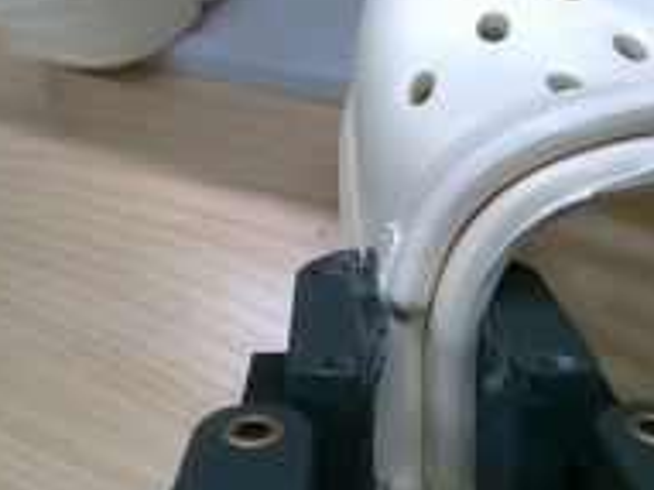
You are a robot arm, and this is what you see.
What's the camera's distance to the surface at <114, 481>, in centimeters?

Approx. 20.8cm

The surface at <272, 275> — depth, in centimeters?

Approx. 23.2cm

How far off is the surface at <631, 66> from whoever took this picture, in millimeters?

Approx. 131mm

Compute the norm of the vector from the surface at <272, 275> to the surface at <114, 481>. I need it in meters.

Approx. 0.075m

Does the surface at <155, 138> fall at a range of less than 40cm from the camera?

Yes

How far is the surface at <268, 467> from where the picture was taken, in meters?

Approx. 0.067m

